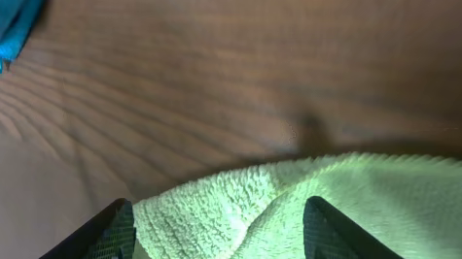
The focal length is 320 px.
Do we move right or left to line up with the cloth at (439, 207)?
right
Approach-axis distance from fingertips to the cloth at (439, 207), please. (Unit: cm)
0.5
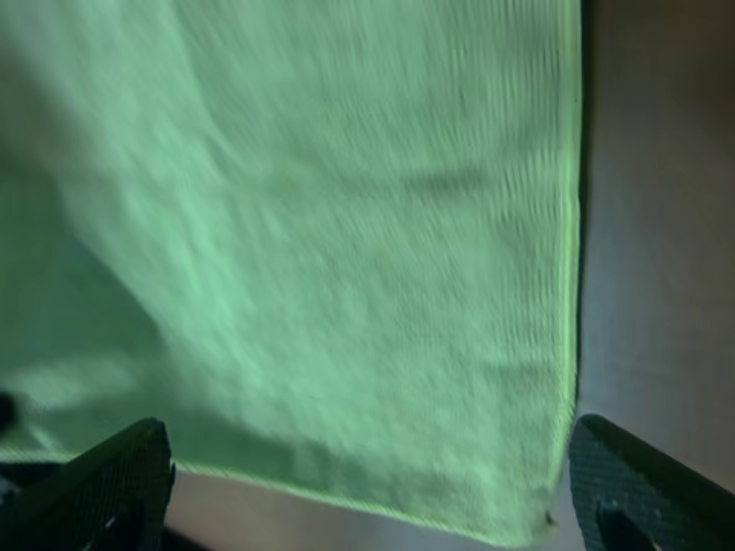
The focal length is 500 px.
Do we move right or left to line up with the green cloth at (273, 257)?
left
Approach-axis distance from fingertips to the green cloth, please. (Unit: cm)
11.7
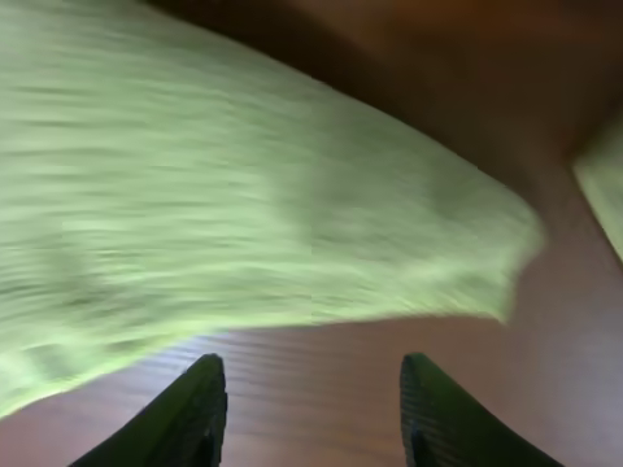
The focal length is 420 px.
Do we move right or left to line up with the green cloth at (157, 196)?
left
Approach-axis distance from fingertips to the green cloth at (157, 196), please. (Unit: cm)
6.4
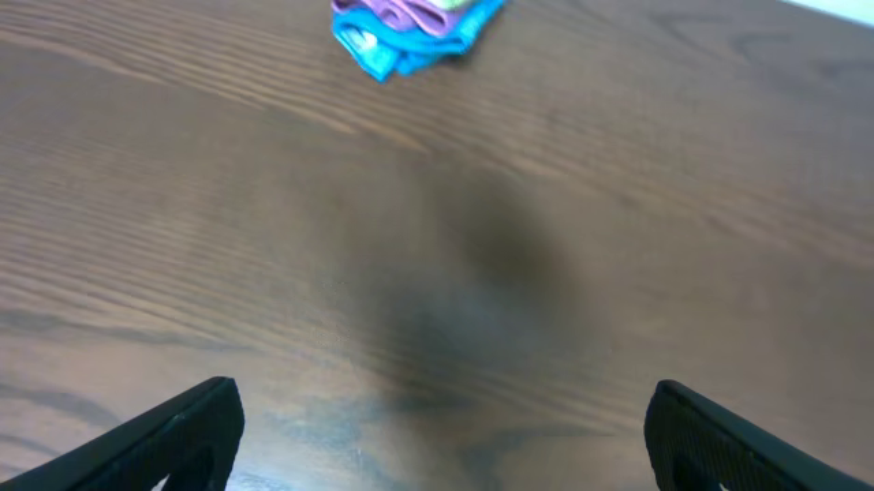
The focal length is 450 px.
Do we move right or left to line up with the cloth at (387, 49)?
left
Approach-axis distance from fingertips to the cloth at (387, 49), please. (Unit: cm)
33.5
